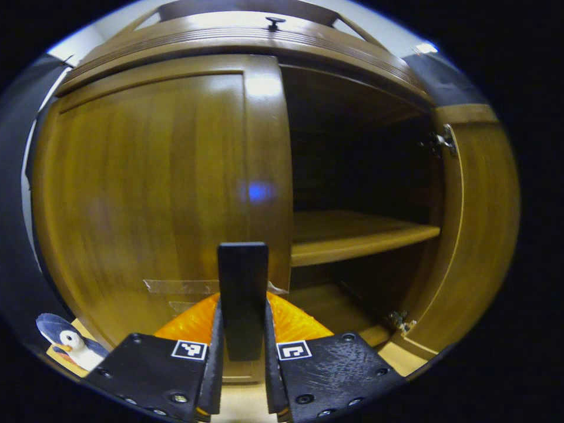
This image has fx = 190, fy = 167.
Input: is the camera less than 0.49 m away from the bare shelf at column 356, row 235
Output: Yes
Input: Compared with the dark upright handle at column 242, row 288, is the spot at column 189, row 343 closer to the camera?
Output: Yes
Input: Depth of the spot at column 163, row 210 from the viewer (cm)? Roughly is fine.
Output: About 12 cm
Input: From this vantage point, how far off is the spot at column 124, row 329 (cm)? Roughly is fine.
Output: About 11 cm
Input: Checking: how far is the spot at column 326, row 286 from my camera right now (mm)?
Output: About 522 mm
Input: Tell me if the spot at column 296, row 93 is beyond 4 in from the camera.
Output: Yes
